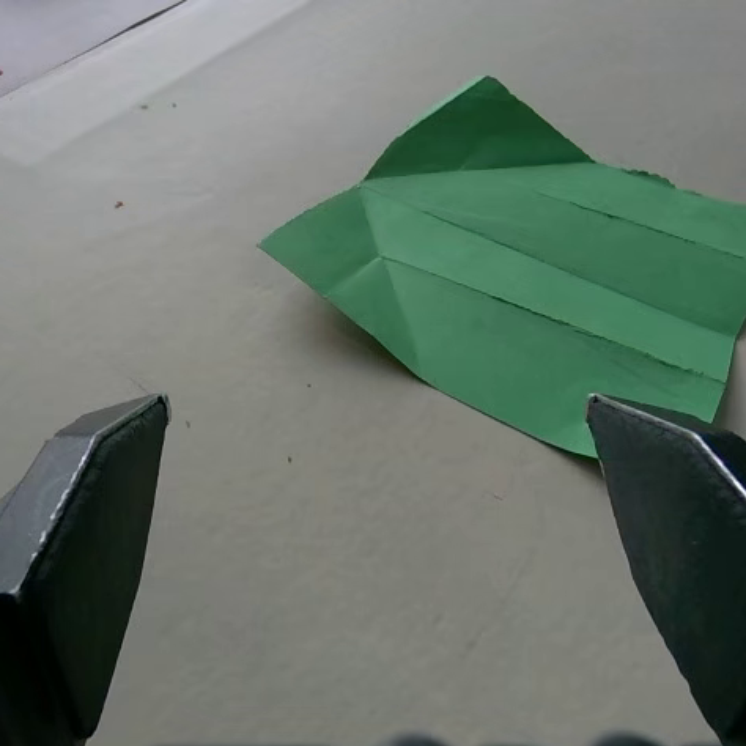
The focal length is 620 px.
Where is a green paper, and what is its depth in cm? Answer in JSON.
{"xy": [535, 276], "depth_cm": 22.2}
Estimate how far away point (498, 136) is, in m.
0.260
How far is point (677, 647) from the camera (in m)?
0.078
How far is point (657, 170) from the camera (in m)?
0.255
